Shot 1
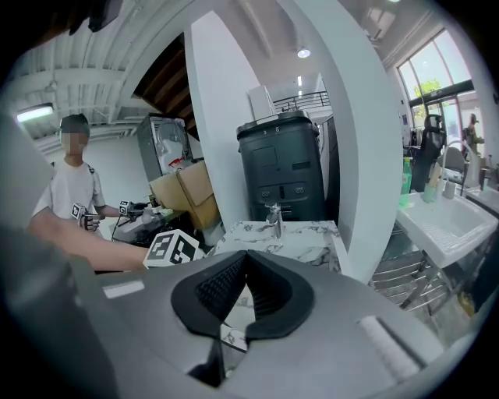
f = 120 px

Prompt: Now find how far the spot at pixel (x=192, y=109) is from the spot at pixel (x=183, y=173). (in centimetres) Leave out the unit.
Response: 179.6

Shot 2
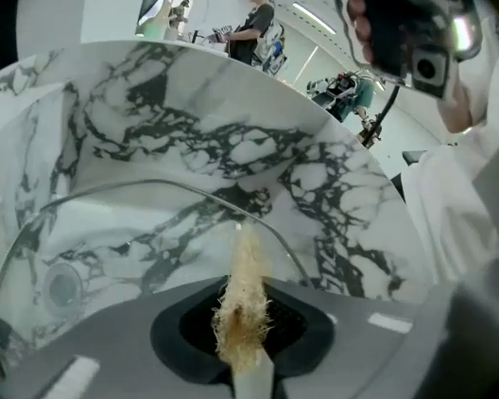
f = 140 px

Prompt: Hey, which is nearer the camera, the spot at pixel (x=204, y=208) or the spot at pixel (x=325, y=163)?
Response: spot at pixel (x=325, y=163)

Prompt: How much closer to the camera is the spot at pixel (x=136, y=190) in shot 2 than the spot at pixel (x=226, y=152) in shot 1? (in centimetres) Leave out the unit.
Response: 76.9

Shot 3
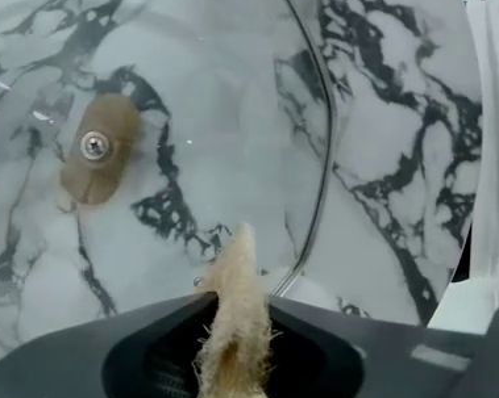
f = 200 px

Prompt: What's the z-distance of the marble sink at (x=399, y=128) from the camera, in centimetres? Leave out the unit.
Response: 10.8

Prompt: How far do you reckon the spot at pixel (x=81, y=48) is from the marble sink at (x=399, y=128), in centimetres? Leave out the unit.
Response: 21.3

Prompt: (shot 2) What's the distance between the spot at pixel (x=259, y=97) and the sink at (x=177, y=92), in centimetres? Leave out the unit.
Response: 8.7

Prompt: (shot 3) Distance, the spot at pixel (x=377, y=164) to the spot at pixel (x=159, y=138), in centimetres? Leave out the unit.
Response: 15.4

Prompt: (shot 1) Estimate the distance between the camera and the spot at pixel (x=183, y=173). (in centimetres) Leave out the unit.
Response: 68.2

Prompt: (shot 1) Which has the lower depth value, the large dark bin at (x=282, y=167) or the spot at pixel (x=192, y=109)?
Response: large dark bin at (x=282, y=167)

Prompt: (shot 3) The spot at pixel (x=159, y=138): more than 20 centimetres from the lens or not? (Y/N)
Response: N

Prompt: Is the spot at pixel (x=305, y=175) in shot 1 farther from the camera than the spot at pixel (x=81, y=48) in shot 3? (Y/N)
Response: Y

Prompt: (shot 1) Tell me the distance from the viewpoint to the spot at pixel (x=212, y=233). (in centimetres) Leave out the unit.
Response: 94.8

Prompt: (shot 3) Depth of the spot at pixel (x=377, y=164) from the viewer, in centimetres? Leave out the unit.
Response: 12.6

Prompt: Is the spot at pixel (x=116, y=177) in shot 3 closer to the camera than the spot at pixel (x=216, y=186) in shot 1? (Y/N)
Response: Y

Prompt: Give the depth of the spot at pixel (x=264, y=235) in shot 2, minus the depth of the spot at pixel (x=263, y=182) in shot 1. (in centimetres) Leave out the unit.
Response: -59.4

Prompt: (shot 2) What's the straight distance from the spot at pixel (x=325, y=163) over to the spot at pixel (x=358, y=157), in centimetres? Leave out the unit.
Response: 4.2

